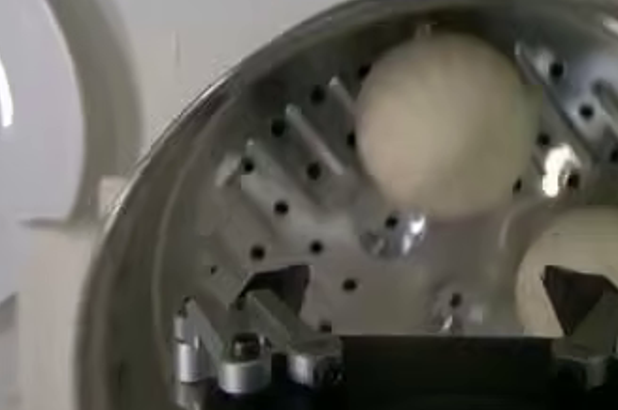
The range from the camera to the round cream-white dough baozi at (x=449, y=119) is 23.6cm.
Edge to edge, the round cream-white dough baozi at (x=449, y=119) spans 7.2cm.
